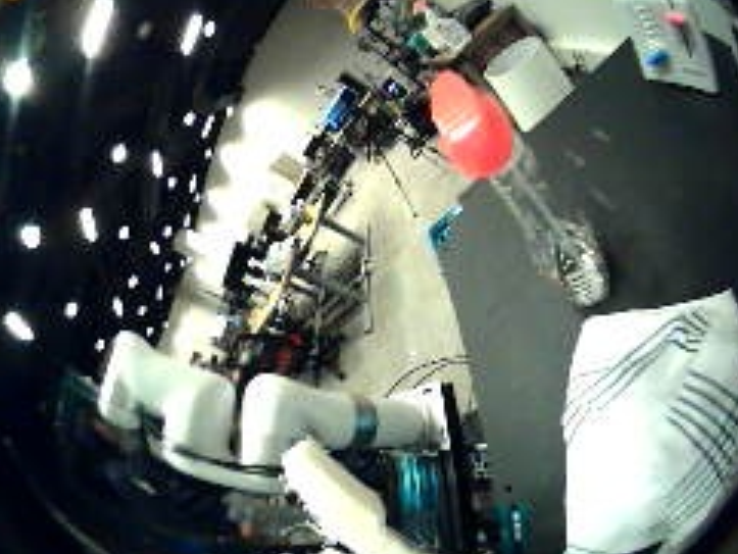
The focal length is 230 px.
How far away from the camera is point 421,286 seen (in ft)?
5.504

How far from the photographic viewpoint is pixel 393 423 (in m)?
0.372

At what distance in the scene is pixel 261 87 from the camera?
4346mm

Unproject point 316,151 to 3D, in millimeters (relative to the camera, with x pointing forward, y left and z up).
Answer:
(5398, 1384, 3184)

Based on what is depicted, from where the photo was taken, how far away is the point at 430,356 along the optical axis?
1351mm

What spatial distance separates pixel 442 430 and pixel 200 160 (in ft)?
24.526

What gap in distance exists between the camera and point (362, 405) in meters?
0.367

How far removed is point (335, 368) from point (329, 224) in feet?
4.971

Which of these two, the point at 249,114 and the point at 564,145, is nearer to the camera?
the point at 564,145

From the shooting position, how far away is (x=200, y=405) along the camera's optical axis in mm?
254

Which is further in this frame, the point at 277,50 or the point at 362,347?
the point at 277,50

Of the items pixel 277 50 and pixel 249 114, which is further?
pixel 249 114

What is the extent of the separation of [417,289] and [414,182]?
1.360 meters

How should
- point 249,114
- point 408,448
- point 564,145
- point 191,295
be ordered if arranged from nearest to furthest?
1. point 564,145
2. point 408,448
3. point 249,114
4. point 191,295

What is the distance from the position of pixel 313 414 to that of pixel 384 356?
146.7 cm

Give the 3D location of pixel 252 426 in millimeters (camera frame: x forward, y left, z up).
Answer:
(265, 156, -203)

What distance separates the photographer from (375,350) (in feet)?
6.022

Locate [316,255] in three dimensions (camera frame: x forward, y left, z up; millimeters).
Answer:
(4056, 918, 365)

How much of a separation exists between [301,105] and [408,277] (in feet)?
17.731

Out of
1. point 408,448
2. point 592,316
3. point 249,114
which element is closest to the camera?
point 592,316

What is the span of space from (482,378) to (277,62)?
685.0cm

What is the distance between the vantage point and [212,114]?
4.280 m

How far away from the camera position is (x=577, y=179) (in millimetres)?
252
